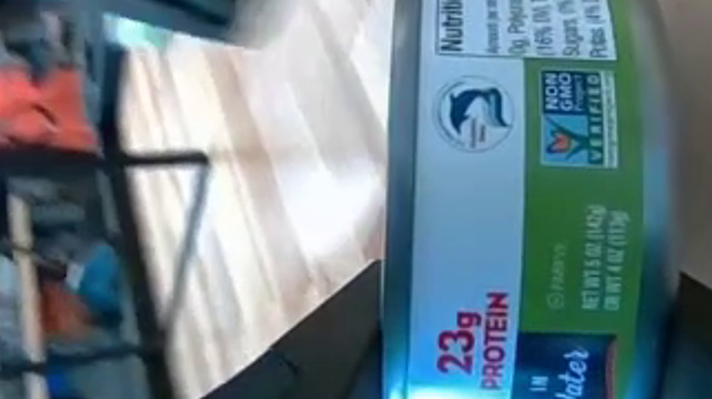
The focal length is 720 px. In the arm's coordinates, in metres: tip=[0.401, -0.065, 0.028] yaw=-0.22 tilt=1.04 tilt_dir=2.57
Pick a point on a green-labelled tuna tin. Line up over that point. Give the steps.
Green-labelled tuna tin: at (531, 229)
Where the gripper would land: (688, 266)
Offset right in the image ~ 0.027 m, ignoring height (the point only appears left of the landing spot because of the viewpoint)
Offset up in the image ~ 0.014 m
Image right, in the arm's axes = (cos(yaw), sin(yaw)) = (cos(-0.22), sin(-0.22)) = (0.976, -0.218)
Image up, in the arm's axes = (-sin(yaw), cos(yaw)) = (0.218, 0.976)
Move = offset right * image right + offset up * image up = 0.027 * (0.976, -0.218) + 0.014 * (0.218, 0.976) = (0.029, 0.008) m
Goal = tip + move = (0.401, -0.065) + (0.029, 0.008) = (0.430, -0.057) m
Distance to move = sqrt(0.029**2 + 0.008**2) = 0.030 m
Lined up before moving (within 0.02 m)? 0.030 >= 0.02, so no
